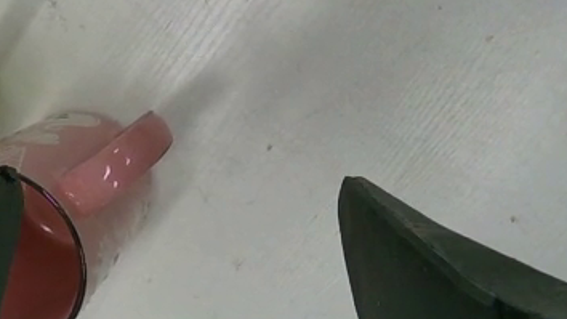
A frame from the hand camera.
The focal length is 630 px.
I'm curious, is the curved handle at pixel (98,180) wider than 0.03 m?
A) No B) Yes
A
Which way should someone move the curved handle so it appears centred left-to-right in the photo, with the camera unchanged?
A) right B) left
A
